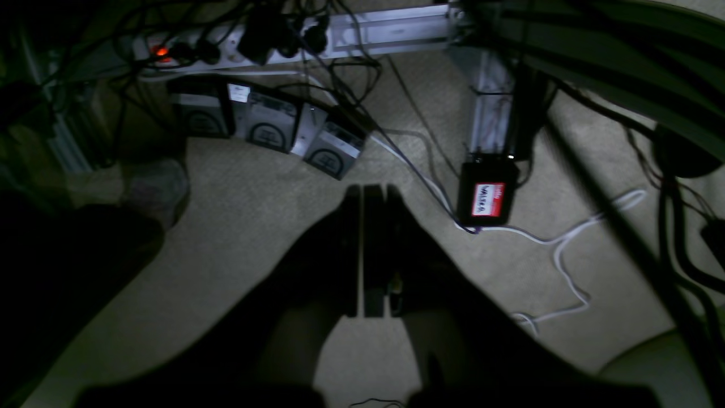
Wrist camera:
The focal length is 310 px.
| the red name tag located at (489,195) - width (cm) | 6 |
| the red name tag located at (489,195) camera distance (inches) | 23 |
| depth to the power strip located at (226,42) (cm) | 44 |
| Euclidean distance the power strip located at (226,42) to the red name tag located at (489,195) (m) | 0.51 |
